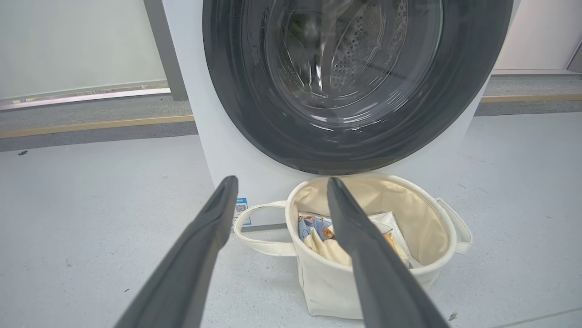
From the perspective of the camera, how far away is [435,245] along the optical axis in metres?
0.418

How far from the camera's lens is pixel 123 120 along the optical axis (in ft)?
3.828

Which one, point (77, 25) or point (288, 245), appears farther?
point (77, 25)

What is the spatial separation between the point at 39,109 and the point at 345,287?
1.795m

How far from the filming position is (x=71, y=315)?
493mm

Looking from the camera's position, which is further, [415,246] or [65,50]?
[65,50]

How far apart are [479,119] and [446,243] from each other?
4.053 ft

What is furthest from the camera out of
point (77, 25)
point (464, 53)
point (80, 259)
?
point (77, 25)

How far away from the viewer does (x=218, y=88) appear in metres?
0.382

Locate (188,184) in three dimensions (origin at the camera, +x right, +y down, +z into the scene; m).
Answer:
(-0.391, 0.099, 0.872)

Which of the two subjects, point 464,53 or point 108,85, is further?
point 108,85

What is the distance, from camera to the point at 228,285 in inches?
21.42

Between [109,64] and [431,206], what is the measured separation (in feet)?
5.083

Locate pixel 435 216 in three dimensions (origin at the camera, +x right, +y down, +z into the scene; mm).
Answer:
(292, 112, 436)

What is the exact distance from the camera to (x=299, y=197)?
1.699 ft

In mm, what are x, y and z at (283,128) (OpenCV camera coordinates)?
(-9, -61, 437)

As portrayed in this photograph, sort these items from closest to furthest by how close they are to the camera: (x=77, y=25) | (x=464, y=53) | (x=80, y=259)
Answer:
1. (x=464, y=53)
2. (x=80, y=259)
3. (x=77, y=25)

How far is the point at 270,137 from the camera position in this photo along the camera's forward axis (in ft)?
1.441

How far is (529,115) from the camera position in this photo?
125.2 cm

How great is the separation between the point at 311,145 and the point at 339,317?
1.183 feet

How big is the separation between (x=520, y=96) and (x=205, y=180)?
1767 mm

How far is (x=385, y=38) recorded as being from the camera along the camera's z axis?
0.423m

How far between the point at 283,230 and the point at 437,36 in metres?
0.575
